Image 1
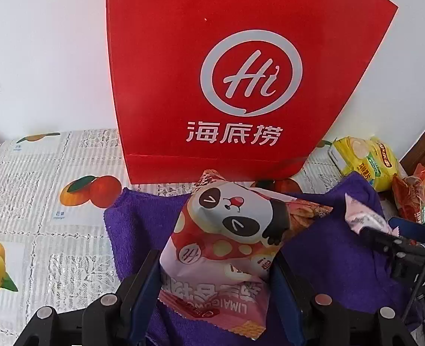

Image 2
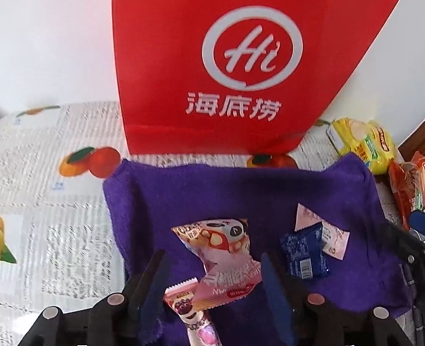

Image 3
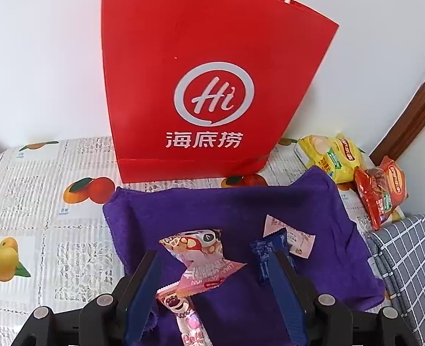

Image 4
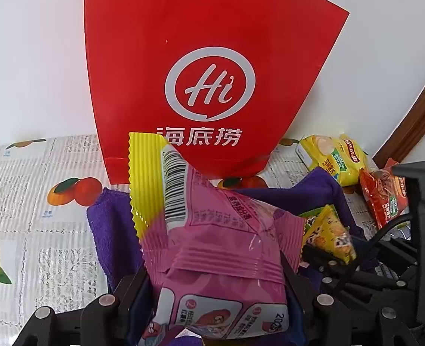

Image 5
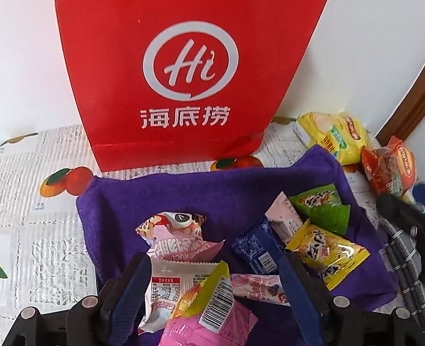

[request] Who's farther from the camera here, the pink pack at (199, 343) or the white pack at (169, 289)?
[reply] The white pack.
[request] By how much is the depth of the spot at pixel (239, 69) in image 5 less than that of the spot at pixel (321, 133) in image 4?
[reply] 10.4 inches.
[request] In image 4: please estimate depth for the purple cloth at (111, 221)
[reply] 8.7 inches.
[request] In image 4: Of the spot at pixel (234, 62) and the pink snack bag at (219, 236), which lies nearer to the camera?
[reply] The pink snack bag at (219, 236).
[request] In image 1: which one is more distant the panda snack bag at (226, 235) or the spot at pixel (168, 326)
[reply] The spot at pixel (168, 326).
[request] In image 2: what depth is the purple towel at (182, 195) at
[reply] 9.2 inches.
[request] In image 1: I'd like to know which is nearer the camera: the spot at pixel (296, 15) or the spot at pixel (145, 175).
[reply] The spot at pixel (296, 15).
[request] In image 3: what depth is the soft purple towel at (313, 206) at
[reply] 13.6 inches.
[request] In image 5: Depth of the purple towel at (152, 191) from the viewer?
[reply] 9.7 inches.
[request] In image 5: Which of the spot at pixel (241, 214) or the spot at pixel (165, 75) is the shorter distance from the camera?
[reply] The spot at pixel (165, 75).
